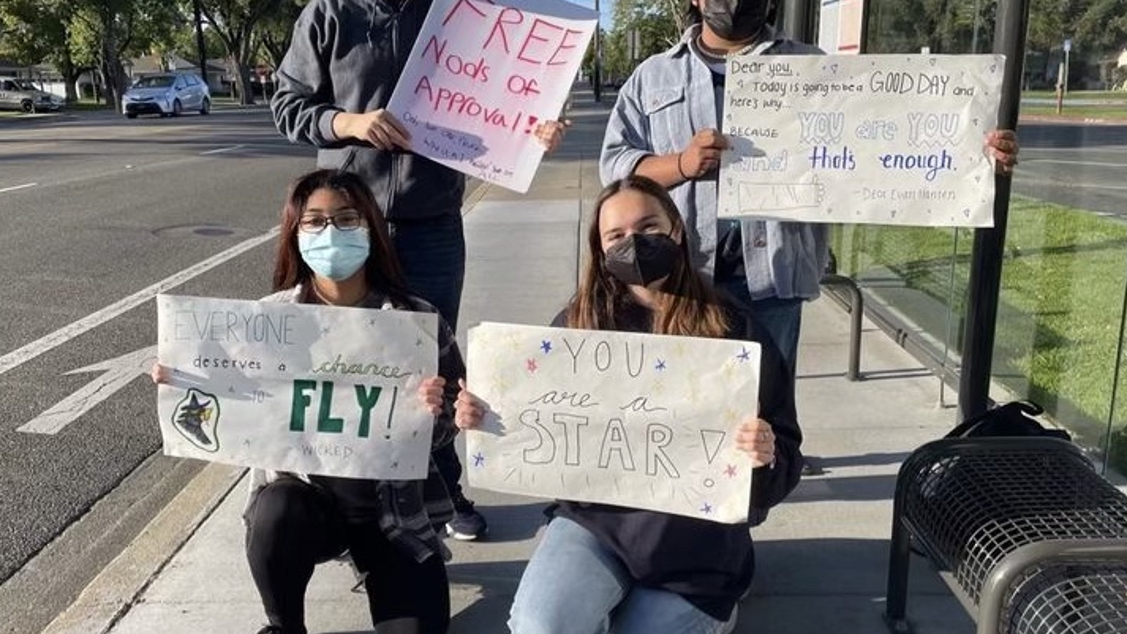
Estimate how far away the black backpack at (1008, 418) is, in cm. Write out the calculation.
Edge pixels: (946, 434), (1071, 437)
Real span ≈ 38.7 cm
Apparent span = sqrt((1071 - 946)^2 + (437 - 434)^2) = 125 px
Focal length ≈ 980 px
Depth = focal length * real span / apparent span = 980 * 38.7 / 125 = 303.4 cm
